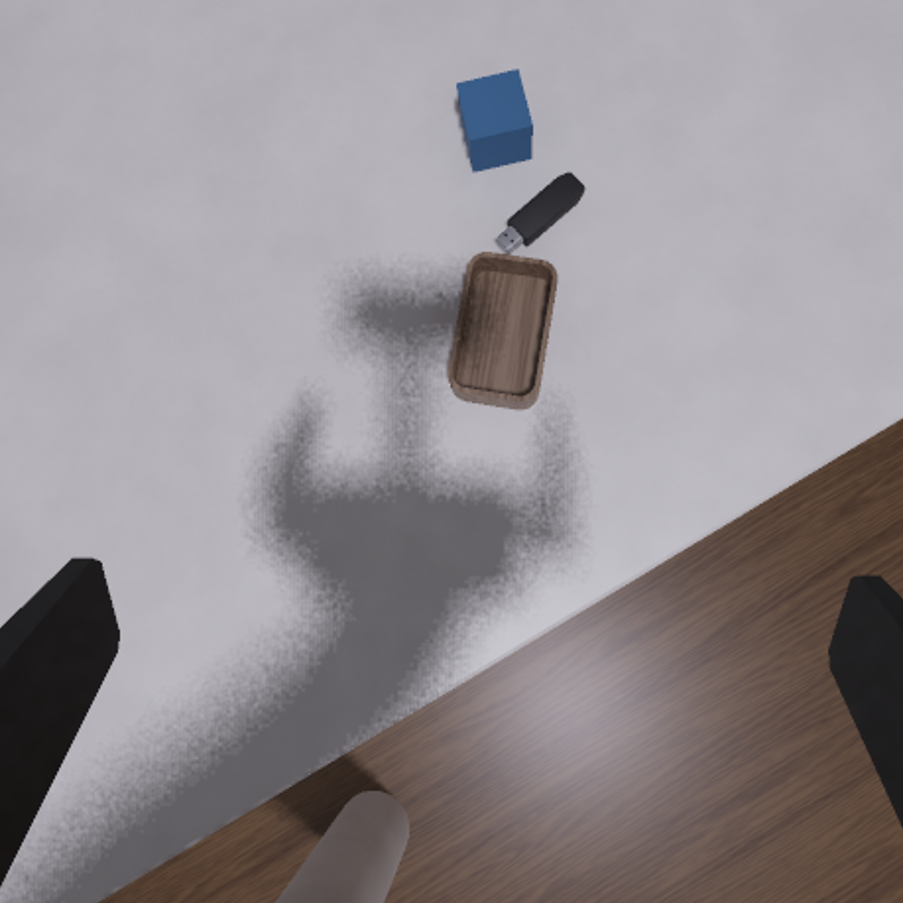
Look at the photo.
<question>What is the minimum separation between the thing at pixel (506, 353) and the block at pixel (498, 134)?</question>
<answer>~54 mm</answer>
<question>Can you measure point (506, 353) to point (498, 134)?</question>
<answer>~108 mm</answer>
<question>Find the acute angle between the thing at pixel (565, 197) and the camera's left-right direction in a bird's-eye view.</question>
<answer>~41 deg</answer>
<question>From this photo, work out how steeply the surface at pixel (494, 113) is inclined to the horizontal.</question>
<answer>~0 deg</answer>
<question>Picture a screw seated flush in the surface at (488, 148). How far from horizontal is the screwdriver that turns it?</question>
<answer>~0 deg</answer>
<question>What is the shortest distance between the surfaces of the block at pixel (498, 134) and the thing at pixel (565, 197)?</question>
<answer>~20 mm</answer>
